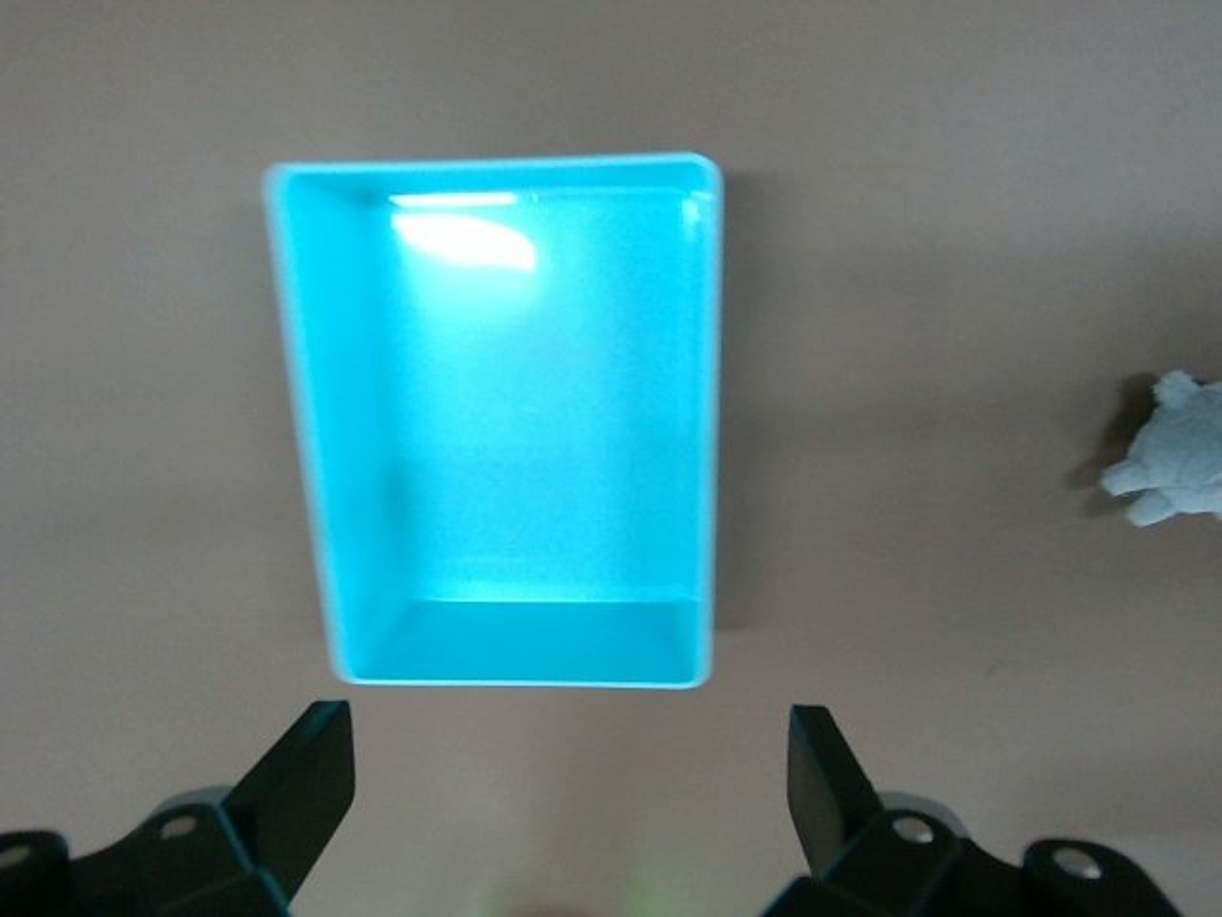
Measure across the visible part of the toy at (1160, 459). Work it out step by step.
True size ≈ 9.8 cm
Edge pixels: (1160, 379), (1160, 520)
Size in the image = 520 − 379 = 141 px
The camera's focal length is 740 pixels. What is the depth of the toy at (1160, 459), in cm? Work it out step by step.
Depth = focal length × true size ÷ size in the image = 740 × 9.8 ÷ 141 = 51.4 cm
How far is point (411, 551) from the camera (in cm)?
56.9
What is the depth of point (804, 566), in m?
0.56
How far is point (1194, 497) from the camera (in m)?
0.49
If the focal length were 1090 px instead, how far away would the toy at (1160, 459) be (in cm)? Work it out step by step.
Depth = focal length × true size ÷ size in the image = 1090 × 9.8 ÷ 141 = 75.8 cm
